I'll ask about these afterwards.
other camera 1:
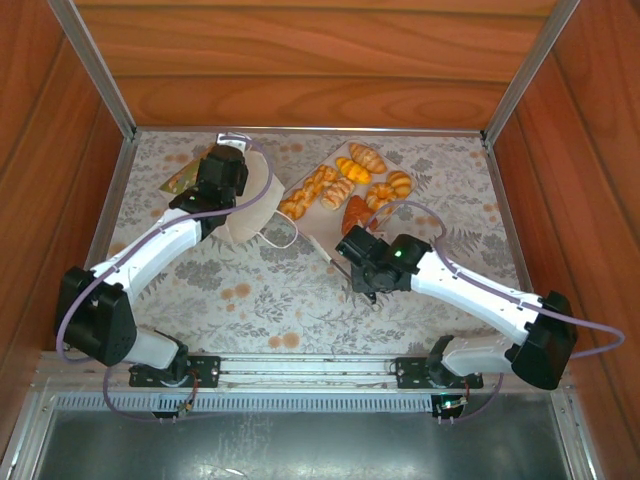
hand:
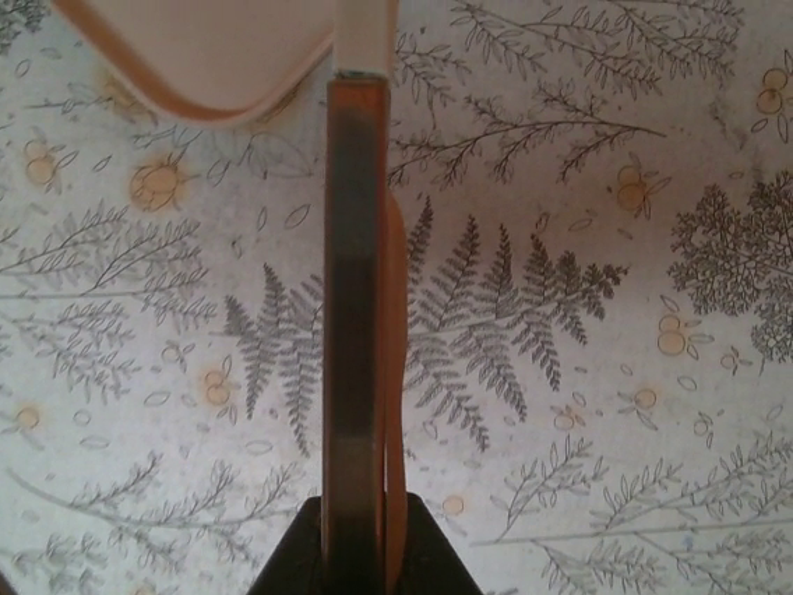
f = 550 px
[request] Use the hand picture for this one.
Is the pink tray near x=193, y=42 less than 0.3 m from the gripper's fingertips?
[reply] Yep.
